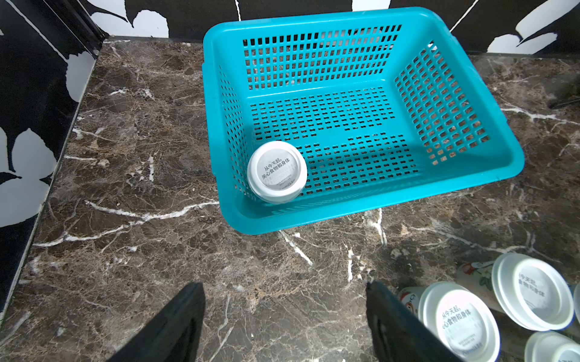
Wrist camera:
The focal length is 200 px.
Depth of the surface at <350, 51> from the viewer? 33.5 cm
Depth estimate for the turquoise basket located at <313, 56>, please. 32.9 cm
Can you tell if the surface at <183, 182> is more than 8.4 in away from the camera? Yes
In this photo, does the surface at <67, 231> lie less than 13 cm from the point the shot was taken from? No
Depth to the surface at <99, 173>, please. 29.9 cm
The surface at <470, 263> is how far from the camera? 28.3 cm
